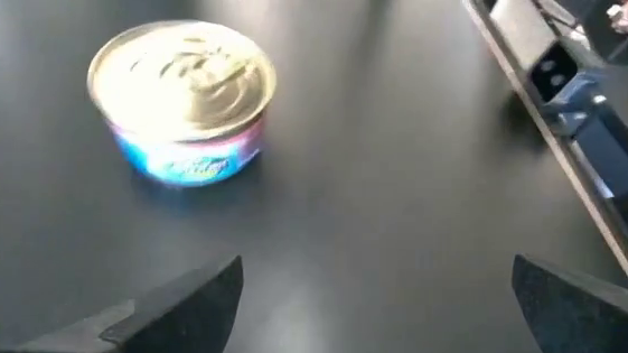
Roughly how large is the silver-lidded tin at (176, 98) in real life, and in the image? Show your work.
True size: about 9.2 cm
Edges: (157, 178), (196, 21)
Size in pixels = sqrt((196 - 157)^2 + (178 - 21)^2) = 162 px
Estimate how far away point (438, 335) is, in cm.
18.9
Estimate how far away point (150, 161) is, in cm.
18.1
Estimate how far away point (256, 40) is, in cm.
28.1
